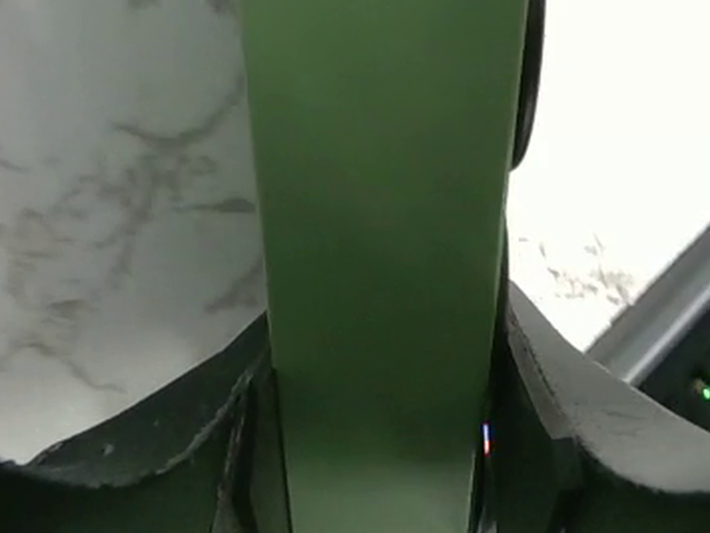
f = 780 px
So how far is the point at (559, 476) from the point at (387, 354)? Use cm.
3.0 cm
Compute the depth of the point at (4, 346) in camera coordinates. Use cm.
11.7 cm
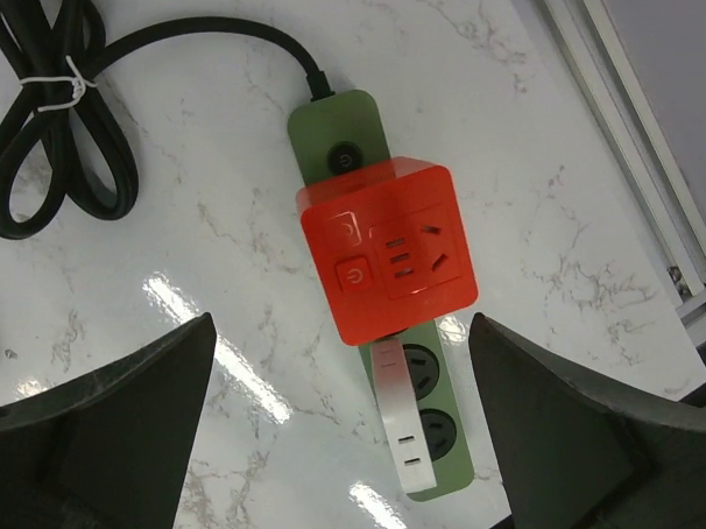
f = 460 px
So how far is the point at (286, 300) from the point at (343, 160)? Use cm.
9.3 cm
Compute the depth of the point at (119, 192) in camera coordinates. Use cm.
22.6 cm
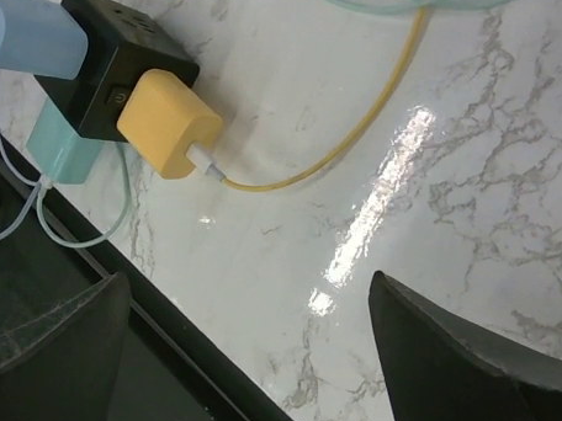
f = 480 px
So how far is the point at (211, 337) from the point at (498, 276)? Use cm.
15.9 cm
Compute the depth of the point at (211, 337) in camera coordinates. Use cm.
27.9 cm
